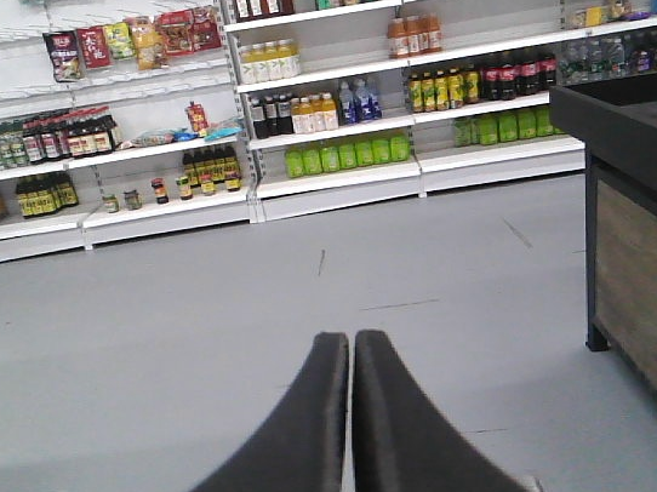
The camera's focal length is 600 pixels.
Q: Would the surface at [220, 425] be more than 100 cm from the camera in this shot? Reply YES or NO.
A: YES.
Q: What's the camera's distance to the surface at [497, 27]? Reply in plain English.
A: 323 cm from the camera.
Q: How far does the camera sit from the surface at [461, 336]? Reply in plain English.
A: It's roughly 189 cm from the lens.
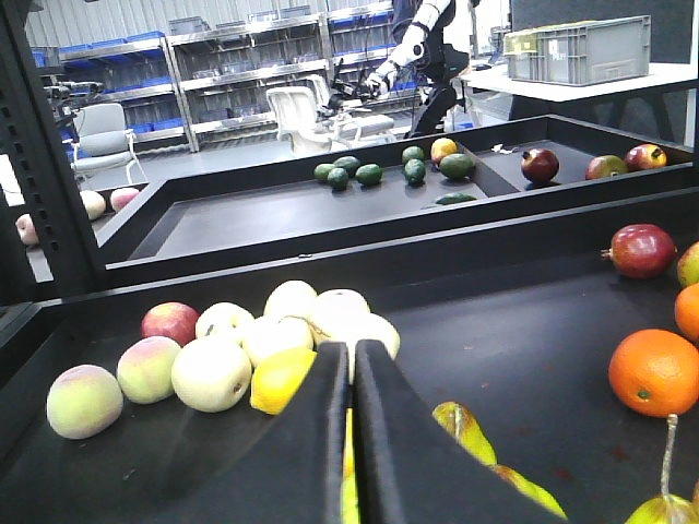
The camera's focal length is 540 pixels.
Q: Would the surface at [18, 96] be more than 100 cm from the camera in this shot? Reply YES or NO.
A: NO.
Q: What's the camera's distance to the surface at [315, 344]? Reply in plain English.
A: 67 cm from the camera.
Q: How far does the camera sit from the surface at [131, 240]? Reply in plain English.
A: It's roughly 119 cm from the lens.
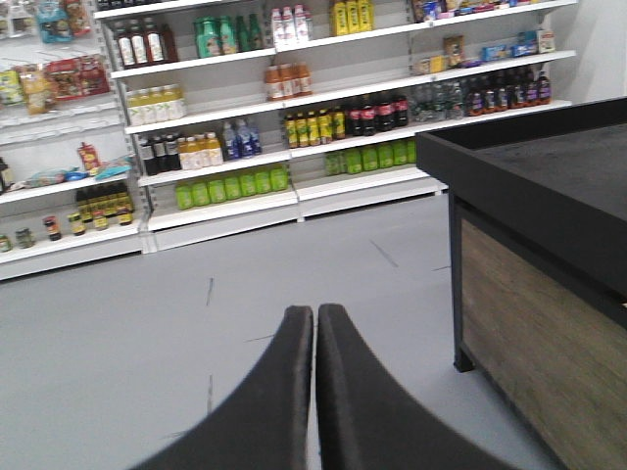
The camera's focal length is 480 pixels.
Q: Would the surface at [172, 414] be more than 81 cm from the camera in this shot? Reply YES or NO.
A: YES.
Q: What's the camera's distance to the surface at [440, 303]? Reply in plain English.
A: 191 cm from the camera.
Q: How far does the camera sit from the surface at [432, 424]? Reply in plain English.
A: It's roughly 7 cm from the lens.
